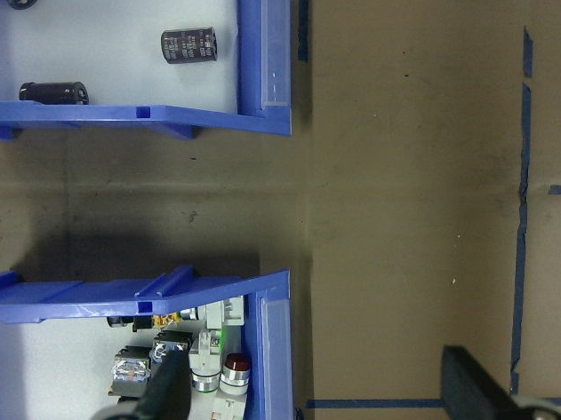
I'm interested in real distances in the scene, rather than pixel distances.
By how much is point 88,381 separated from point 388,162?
384mm

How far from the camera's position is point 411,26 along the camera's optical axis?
42.5cm

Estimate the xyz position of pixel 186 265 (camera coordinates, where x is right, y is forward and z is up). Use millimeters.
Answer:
(-101, 442, -59)

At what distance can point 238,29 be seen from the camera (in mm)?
423

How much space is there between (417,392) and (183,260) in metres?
0.29

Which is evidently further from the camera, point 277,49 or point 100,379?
point 100,379

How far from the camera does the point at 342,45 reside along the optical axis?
42.7 cm

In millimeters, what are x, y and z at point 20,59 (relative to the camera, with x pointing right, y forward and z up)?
(-268, 424, 155)

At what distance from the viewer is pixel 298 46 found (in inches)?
16.75

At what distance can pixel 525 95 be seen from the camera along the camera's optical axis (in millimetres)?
430

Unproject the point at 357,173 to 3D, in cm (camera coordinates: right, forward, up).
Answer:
(8.2, 43.6, 3.9)

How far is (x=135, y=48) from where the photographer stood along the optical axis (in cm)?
42.4

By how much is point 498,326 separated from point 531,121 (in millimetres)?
224

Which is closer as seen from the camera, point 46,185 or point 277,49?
point 277,49

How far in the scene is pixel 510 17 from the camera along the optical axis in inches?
16.69

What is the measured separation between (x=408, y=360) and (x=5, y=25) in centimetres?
55.4

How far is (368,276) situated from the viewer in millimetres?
443

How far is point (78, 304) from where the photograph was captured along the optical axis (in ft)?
1.00

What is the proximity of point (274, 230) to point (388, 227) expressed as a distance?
12.3 centimetres

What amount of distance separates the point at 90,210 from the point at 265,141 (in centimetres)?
20.0

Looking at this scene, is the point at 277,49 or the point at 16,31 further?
the point at 16,31
